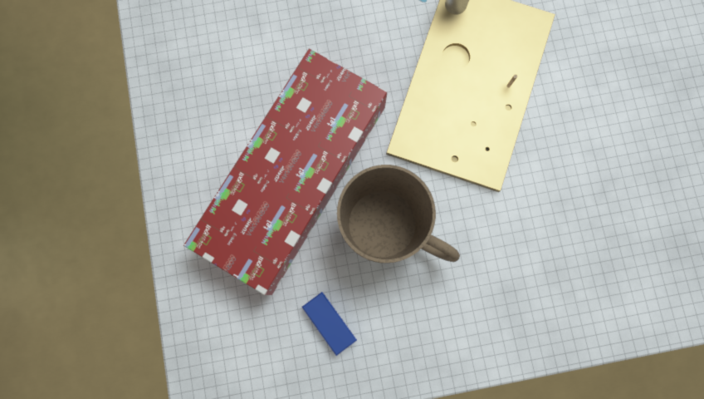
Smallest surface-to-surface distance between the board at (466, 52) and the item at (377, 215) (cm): 3.6
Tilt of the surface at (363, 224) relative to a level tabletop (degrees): 0
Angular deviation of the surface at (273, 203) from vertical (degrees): 90
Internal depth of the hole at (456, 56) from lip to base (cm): 0.7
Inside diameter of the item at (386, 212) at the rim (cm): 8.3
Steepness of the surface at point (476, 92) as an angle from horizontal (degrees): 0
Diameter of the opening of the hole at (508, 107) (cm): 0.7
